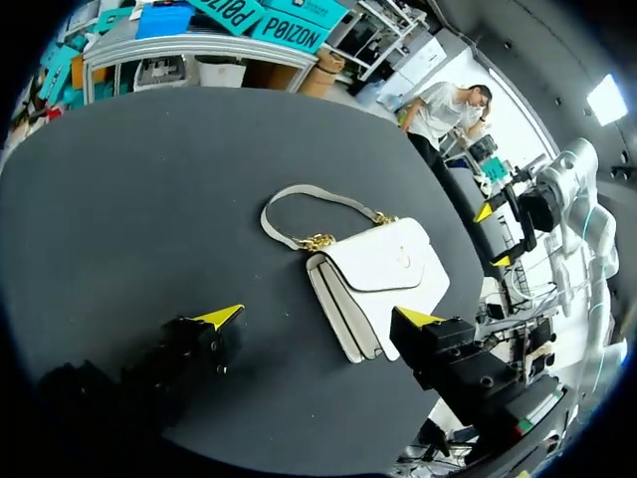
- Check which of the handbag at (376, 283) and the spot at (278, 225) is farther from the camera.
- The spot at (278, 225).
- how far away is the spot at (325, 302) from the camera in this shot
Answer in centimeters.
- Approx. 21.5 cm.
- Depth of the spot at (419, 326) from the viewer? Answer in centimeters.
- Approx. 8.0 cm.
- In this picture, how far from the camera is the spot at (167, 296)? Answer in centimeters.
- Approx. 14.7 cm.
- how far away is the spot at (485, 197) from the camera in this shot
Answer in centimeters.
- Approx. 150.7 cm.
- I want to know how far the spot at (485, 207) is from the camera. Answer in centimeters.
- Approx. 27.7 cm.
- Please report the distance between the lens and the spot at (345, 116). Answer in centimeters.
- Approx. 48.2 cm.
